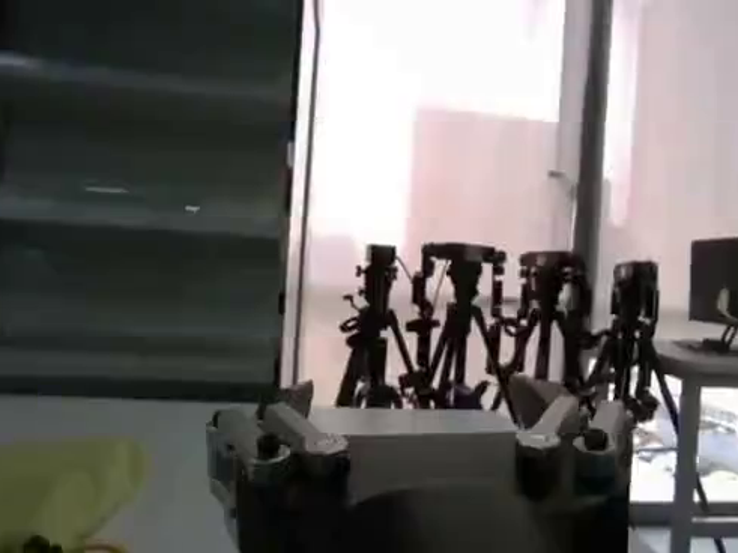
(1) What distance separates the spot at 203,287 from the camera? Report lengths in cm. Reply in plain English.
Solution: The camera sees the spot at 203,287 at a depth of 157.5 cm.
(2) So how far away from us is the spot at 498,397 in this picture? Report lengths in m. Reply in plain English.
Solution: From where the picture was taken, the spot at 498,397 is about 1.507 m away.
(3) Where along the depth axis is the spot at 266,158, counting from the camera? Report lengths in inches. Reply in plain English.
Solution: In camera coordinates, the spot at 266,158 has a depth of 63.7 in.
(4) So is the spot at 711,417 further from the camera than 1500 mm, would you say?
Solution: yes
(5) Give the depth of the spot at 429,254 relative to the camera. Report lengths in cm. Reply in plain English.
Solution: From the viewpoint of this photo, the spot at 429,254 is 140.3 cm away.
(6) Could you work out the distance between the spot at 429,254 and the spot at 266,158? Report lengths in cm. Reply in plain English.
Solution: distance from the spot at 429,254 to the spot at 266,158 is roughly 62.3 cm
